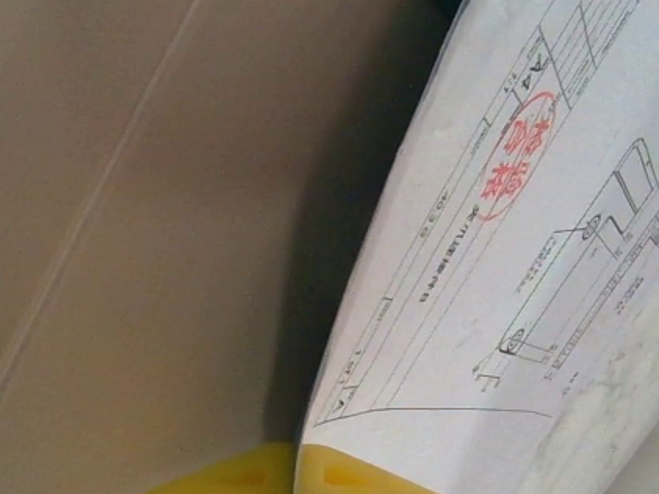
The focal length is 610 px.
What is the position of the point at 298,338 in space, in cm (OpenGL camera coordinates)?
(-0.5, -1.5, -10.2)

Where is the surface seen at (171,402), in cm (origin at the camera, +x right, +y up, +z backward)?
(-2.3, -2.3, -8.8)

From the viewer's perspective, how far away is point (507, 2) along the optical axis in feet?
0.295

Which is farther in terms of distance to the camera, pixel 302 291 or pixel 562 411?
pixel 562 411

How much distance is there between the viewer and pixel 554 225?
0.149m

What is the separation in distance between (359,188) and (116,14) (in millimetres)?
46

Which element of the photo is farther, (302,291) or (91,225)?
(302,291)

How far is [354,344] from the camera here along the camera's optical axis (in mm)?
106

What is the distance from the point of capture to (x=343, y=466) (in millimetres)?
81

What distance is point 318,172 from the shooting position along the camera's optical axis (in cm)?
8.6

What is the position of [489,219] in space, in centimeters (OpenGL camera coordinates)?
(3.1, 0.5, -12.1)

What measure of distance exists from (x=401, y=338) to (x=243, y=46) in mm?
68

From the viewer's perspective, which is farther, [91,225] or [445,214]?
[445,214]

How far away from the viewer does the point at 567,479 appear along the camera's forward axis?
0.373 m

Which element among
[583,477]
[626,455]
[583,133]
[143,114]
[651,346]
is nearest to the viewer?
[143,114]

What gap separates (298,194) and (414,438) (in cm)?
9.1

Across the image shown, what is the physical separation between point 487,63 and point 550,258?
77mm

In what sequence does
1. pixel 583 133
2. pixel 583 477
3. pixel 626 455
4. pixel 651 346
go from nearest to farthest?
1. pixel 583 133
2. pixel 651 346
3. pixel 583 477
4. pixel 626 455

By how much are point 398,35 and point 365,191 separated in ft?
0.076

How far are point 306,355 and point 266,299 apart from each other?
1.9 centimetres

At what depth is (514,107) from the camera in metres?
0.106

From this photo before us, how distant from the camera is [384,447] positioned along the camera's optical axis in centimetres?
14.1

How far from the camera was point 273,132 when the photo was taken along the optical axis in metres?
0.077
